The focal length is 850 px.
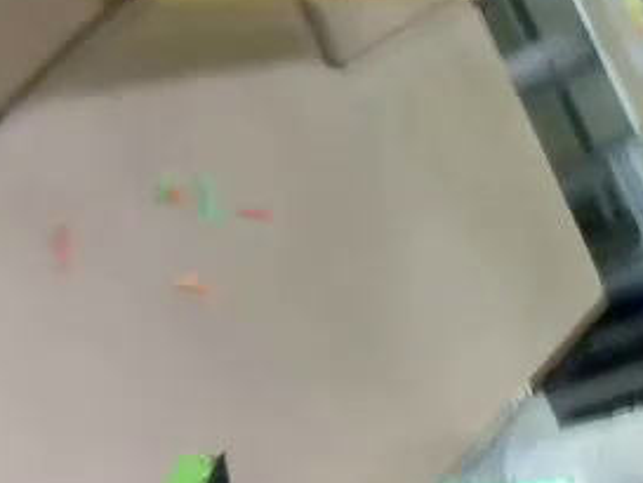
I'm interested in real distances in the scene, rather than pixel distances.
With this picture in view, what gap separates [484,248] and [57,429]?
55.4 centimetres

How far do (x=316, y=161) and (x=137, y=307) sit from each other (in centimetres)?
25.1

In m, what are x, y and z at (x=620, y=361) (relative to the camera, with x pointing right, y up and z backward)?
(0.823, -0.338, -2.249)

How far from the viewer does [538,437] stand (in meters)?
1.03

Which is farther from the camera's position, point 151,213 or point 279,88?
point 279,88

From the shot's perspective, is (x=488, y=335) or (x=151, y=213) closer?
(x=151, y=213)

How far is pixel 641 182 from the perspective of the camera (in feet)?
6.30

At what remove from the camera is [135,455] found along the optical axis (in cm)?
51.1

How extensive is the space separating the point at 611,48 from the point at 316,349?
1.51 meters

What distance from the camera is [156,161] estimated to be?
0.61m

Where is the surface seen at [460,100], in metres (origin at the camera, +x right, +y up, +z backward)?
(0.163, 0.168, -0.992)

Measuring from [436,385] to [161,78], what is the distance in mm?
362

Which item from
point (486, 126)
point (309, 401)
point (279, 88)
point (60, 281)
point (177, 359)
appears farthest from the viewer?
point (486, 126)

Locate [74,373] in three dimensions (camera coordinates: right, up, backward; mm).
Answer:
(-151, -80, -501)

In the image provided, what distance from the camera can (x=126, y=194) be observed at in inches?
22.68

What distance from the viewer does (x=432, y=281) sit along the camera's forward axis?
816 mm

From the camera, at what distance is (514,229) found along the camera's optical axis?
98.3cm

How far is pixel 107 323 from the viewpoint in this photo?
0.53 metres

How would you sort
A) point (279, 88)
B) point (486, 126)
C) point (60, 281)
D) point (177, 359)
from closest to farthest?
1. point (60, 281)
2. point (177, 359)
3. point (279, 88)
4. point (486, 126)

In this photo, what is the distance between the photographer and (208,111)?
26.18 inches

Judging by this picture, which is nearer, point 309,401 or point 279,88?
point 309,401

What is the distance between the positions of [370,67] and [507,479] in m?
0.52

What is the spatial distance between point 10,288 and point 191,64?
10.12 inches
